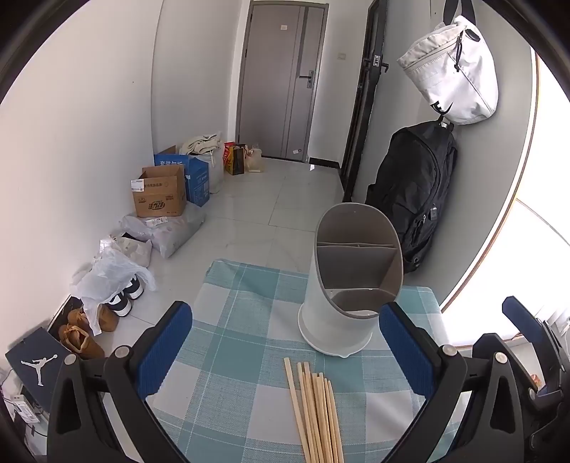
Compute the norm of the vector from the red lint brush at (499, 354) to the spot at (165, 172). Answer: red lint brush not found
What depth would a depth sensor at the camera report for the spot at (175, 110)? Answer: 115.4 centimeters
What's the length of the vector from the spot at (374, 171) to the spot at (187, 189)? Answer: 107.1 centimeters
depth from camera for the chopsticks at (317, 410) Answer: 20.5 centimeters
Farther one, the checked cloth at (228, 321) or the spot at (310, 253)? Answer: the spot at (310, 253)
